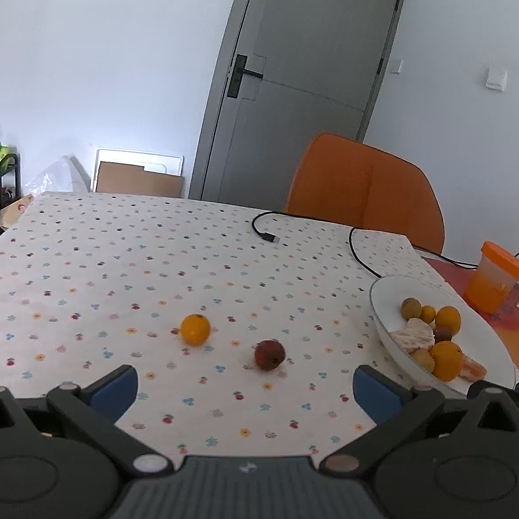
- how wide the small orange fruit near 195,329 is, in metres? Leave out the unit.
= 0.025
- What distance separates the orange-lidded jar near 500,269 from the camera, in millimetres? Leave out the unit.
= 437
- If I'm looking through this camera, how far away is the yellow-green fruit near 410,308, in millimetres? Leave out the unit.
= 362
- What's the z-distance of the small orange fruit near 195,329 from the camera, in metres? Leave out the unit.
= 0.259
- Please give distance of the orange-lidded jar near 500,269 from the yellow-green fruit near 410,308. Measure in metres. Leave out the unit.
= 0.254
